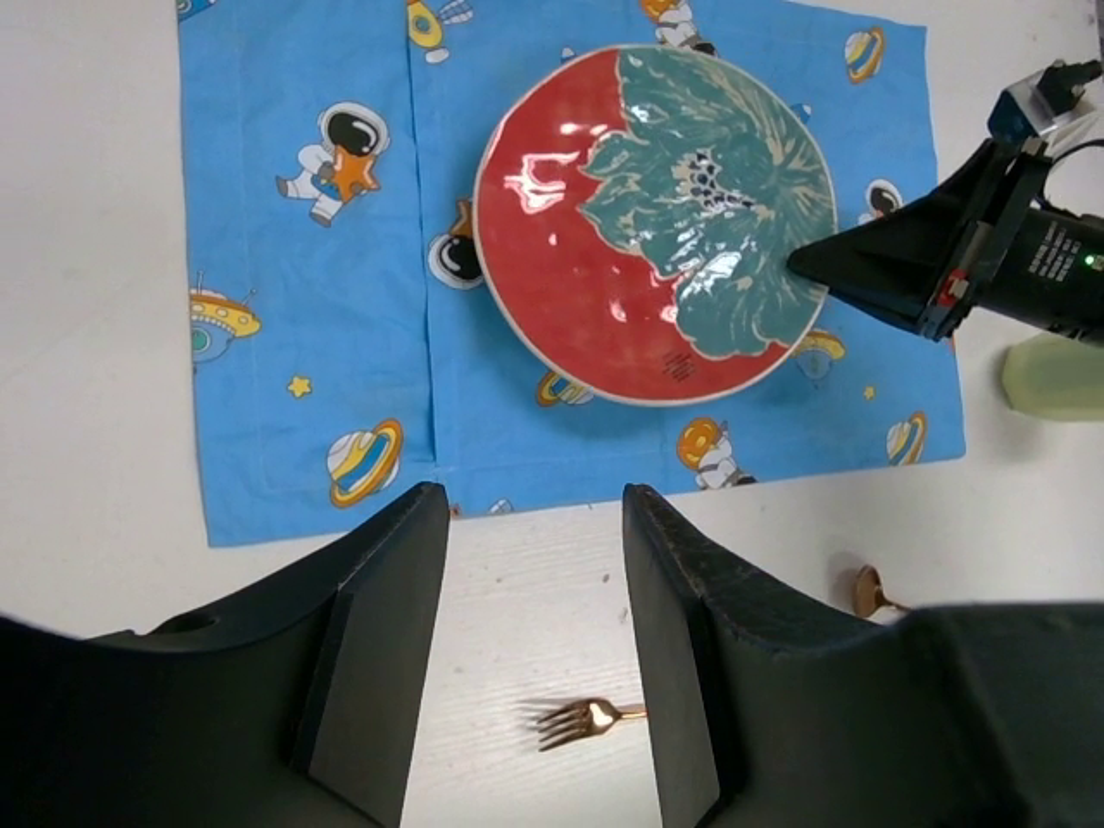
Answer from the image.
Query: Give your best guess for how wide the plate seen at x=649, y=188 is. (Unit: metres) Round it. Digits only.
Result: 0.22
